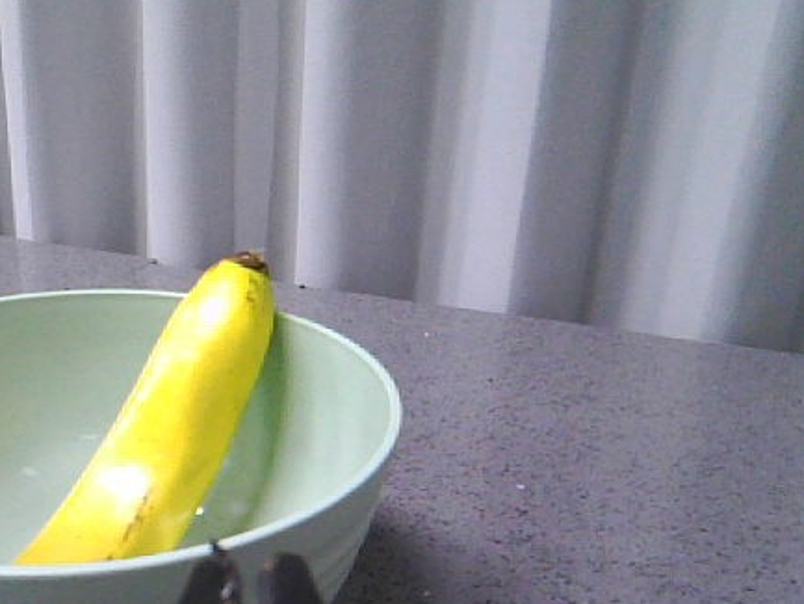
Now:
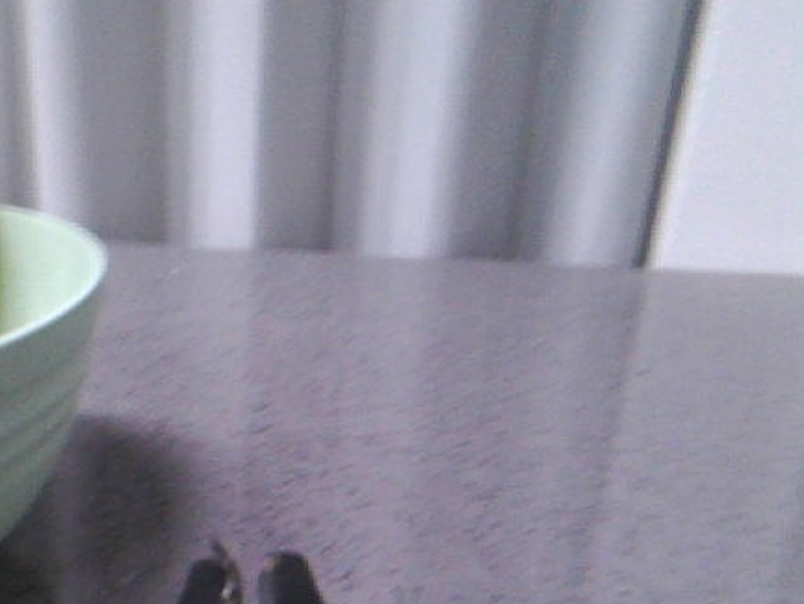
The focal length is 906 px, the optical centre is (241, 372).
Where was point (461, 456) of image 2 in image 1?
[747, 600]
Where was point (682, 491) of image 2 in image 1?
out of view
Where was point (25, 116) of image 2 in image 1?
[291, 173]
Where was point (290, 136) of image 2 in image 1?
[559, 204]
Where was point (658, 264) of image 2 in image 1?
out of view
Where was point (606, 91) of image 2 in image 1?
out of view
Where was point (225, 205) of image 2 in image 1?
[482, 269]
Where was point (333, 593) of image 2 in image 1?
out of view
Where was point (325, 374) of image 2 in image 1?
[591, 478]
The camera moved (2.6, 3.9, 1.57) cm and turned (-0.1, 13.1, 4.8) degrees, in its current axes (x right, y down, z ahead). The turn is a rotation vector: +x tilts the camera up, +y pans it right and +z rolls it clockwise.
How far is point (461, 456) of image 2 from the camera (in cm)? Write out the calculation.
Same point in image 1: (747, 600)
Lens distortion: small
With the camera's turn undone = (747, 600) rotated by (0.1, -13.1, -4.8) degrees = (517, 546)
Parallax in y = 546 − 456 = 90 px
Pixels from centre = 546 − 372 = 174 px
Depth = (focal length × move down − pixels from centre × move ahead) ÷ parallax = (906 × 3.9 − 174 × 1.57) ÷ 90 = (3533.4 − 273.18) ÷ 90 = 3260.22 ÷ 90 = 36.2 cm
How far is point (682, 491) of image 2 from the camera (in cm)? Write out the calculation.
Same point in image 1: out of view, so can't triangulate
Estimated depth ≈ 34.3 cm
